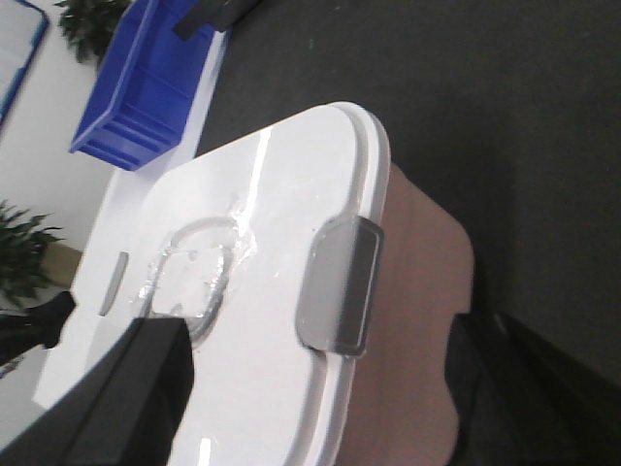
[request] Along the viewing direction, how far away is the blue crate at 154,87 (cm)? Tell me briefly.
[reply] The blue crate at 154,87 is at a depth of 100 cm.
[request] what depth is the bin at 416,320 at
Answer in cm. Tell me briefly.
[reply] The bin at 416,320 appears at a camera distance of 27 cm.
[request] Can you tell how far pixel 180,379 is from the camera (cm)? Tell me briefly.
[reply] From the lens, pixel 180,379 is about 10 cm away.
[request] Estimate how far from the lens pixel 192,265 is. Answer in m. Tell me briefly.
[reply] The estimated depth of pixel 192,265 from the camera is 0.34 m.
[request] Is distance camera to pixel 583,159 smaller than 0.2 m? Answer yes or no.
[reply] No.
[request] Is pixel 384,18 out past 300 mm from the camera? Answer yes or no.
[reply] Yes.
